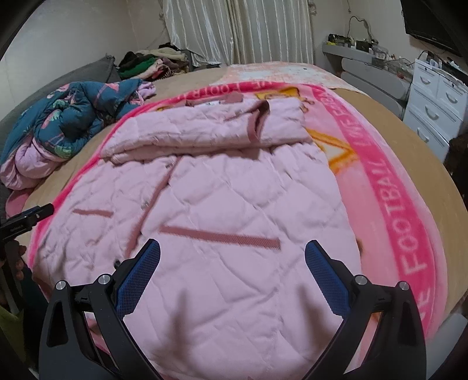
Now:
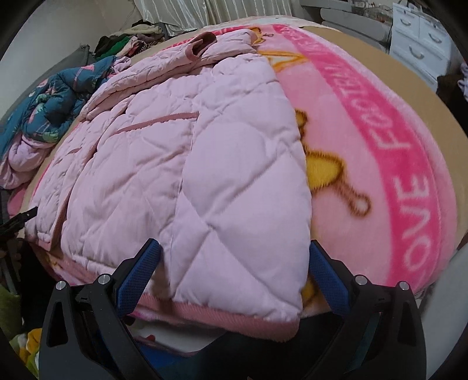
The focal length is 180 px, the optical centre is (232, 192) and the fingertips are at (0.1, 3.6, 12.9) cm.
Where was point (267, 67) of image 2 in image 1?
[330, 174]
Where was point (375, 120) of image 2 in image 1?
[407, 244]
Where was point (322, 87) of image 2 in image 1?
[374, 206]
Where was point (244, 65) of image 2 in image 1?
[310, 168]
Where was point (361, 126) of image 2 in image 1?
[397, 254]
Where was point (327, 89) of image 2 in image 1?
[377, 208]
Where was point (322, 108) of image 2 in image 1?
[374, 237]
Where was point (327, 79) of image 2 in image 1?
[375, 190]
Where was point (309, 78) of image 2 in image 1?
[363, 192]
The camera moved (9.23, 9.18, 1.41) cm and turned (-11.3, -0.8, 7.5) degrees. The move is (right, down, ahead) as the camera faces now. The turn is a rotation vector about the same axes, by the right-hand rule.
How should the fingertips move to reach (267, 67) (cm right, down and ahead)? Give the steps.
Same point in image 1: (330, 174)
Lens distortion: too large to triangulate
Depth ≈ 20.2 cm
Right of the camera ≈ 4.8 cm
Down from the camera ≈ -17.4 cm
Offset = (right, down, depth) - fingertips = (4.8, -17.4, 20.2) - (0.1, 3.6, 12.9) = (4.7, -21.0, 7.3) cm
Would the fingertips close on that exact spot? no
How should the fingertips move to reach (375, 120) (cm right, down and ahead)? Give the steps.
Same point in image 1: (407, 244)
Lens distortion: too large to triangulate
Depth ≈ 14.4 cm
Right of the camera ≈ 16.3 cm
Down from the camera ≈ -8.2 cm
Offset = (right, down, depth) - fingertips = (16.3, -8.2, 14.4) - (0.1, 3.6, 12.9) = (16.2, -11.8, 1.5) cm
Would the fingertips close on that exact spot? no
